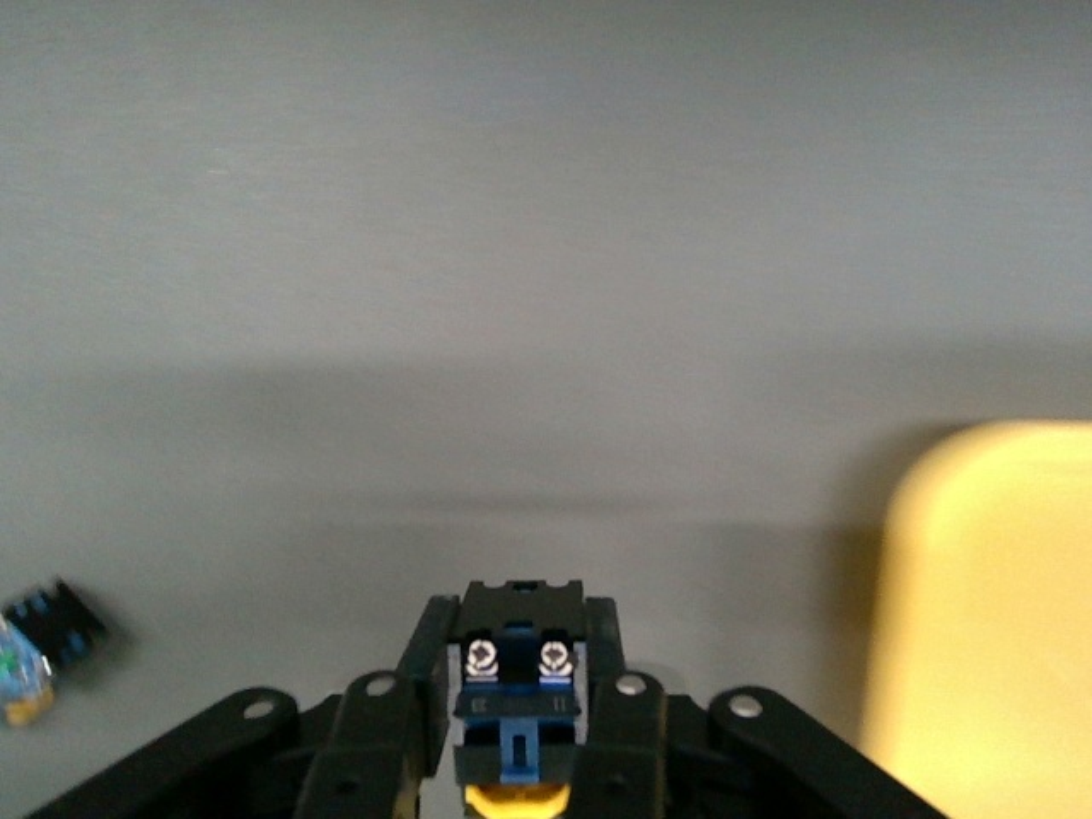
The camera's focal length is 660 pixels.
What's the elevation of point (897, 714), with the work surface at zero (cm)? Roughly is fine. approx. 3 cm
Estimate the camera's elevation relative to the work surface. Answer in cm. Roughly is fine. approx. 24 cm
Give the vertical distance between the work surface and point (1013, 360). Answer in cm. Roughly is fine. approx. 0 cm
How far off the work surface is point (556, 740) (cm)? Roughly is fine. approx. 12 cm
